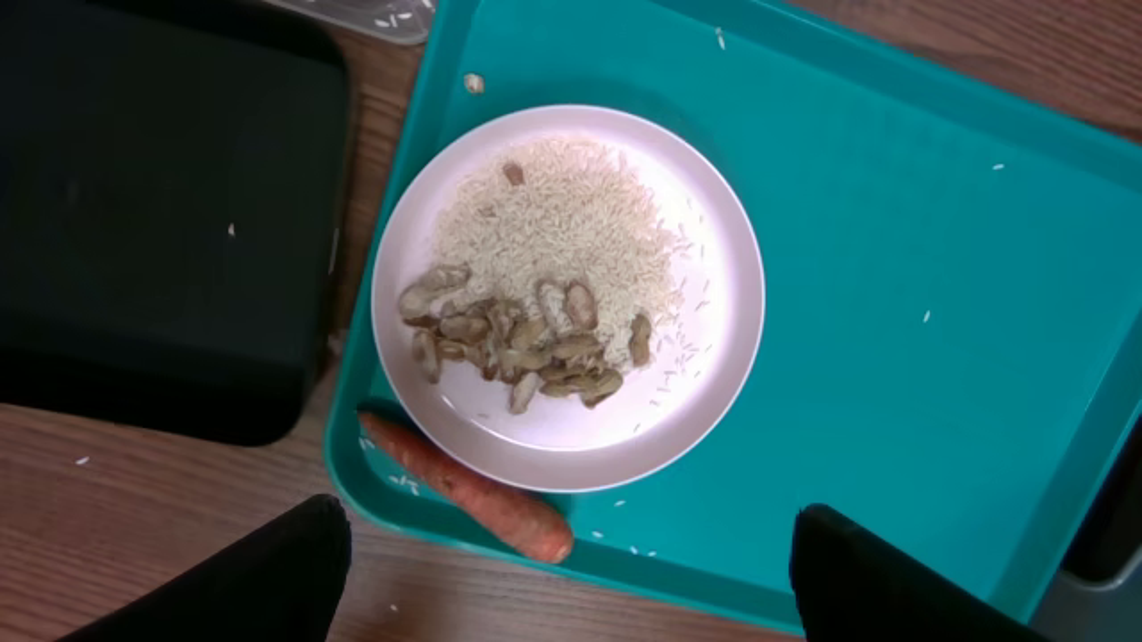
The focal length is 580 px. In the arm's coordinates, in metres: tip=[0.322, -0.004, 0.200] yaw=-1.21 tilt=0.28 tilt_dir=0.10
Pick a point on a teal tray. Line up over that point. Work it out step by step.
Teal tray: pixel (934, 412)
Where the gripper would land: (541, 321)
Error right in the image ≈ 0.219 m
Error up in the image ≈ -0.056 m
Image right, in the arm's axes = (cos(yaw), sin(yaw)) = (cos(-1.21), sin(-1.21)) = (0.353, -0.936)
Image up, in the arm's axes = (-sin(yaw), cos(yaw)) = (0.936, 0.353)
Move = error right × image right + error up × image up = 0.219 × (0.353, -0.936) + (-0.056) × (0.936, 0.353) = (0.025, -0.225) m
Target = tip + move = (0.322, -0.004) + (0.025, -0.225) = (0.347, -0.229) m
Length of the move = √(0.025² + (-0.225)²) = 0.226 m
Already lined up (within 0.02 m)? 0.226 ≥ 0.02, so no
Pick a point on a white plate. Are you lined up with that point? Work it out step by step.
White plate: pixel (564, 448)
Where the gripper would land: (541, 321)
Error right in the image ≈ 0.013 m
Error up in the image ≈ -0.071 m
Image right, in the arm's axes = (cos(yaw), sin(yaw)) = (cos(-1.21), sin(-1.21)) = (0.353, -0.936)
Image up, in the arm's axes = (-sin(yaw), cos(yaw)) = (0.936, 0.353)
Move = error right × image right + error up × image up = 0.013 × (0.353, -0.936) + (-0.071) × (0.936, 0.353) = (-0.062, -0.037) m
Target = tip + move = (0.322, -0.004) + (-0.062, -0.037) = (0.260, -0.041) m
Length of the move = √((-0.062)² + (-0.037)²) = 0.072 m
Lined up (within 0.02 m)? 0.072 ≥ 0.02, so no
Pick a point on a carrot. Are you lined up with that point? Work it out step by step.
Carrot: pixel (521, 519)
Where the gripper would land: (541, 321)
Error right in the image ≈ -0.009 m
Error up in the image ≈ -0.101 m
Image right, in the arm's axes = (cos(yaw), sin(yaw)) = (cos(-1.21), sin(-1.21)) = (0.353, -0.936)
Image up, in the arm's axes = (-sin(yaw), cos(yaw)) = (0.936, 0.353)
Move = error right × image right + error up × image up = -0.009 × (0.353, -0.936) + (-0.101) × (0.936, 0.353) = (-0.098, -0.027) m
Target = tip + move = (0.322, -0.004) + (-0.098, -0.027) = (0.224, -0.031) m
Length of the move = √((-0.098)² + (-0.027)²) = 0.102 m
Lined up (within 0.02 m)? 0.102 ≥ 0.02, so no
